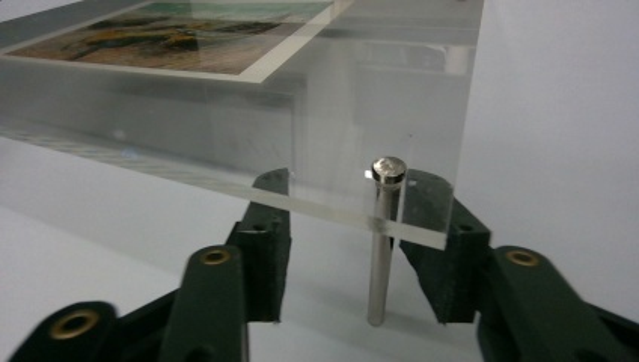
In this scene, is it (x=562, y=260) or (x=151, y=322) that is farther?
(x=562, y=260)

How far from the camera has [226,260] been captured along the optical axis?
0.07 metres

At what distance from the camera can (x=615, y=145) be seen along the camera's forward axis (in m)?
0.14

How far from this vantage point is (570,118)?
156mm

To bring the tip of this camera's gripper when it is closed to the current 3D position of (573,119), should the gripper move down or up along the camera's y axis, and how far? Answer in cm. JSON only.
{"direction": "up", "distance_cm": 3.6}

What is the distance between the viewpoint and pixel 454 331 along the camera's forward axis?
112 millimetres

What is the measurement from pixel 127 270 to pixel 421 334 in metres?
0.13

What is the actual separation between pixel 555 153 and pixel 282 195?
0.14 m

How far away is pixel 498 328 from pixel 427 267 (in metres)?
0.02

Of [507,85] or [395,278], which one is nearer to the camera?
[395,278]

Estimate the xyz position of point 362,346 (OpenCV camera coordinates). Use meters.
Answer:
(0.015, 0.057, 0.113)

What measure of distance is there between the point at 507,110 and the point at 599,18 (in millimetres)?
98

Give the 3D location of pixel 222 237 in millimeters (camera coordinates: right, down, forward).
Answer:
(-44, 26, 149)

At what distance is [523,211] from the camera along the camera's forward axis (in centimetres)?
13.3

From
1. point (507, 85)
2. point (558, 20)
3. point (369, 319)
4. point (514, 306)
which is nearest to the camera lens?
point (514, 306)

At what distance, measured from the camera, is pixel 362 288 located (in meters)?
0.12

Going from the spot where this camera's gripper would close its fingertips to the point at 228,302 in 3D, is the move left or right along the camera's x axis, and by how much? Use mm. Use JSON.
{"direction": "left", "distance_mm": 24}

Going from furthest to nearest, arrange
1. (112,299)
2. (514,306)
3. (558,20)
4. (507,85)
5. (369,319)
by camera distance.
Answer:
1. (558,20)
2. (507,85)
3. (112,299)
4. (369,319)
5. (514,306)

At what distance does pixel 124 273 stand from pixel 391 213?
0.14 metres

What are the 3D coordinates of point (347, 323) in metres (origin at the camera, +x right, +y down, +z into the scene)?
(0.010, 0.052, 0.119)

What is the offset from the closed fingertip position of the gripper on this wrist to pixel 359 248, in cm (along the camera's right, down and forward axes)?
(0.8, 2.1, 2.3)

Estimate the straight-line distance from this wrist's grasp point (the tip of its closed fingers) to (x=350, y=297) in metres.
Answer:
0.04

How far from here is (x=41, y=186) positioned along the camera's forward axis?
0.19 meters

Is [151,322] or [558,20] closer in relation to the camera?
[151,322]

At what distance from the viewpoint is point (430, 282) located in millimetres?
81

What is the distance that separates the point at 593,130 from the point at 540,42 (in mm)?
71

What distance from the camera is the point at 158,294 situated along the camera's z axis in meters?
0.14
